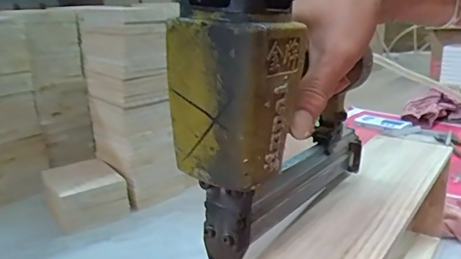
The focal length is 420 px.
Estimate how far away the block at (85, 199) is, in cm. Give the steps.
Edge pixels: (48, 203), (126, 184)
Real size ≈ 11.6 cm
Apparent size = √((126 - 48)² + (203 - 184)²) = 80 px
Distance = focal length × real size / apparent size = 420 × 11.6 / 80 = 60.9 cm
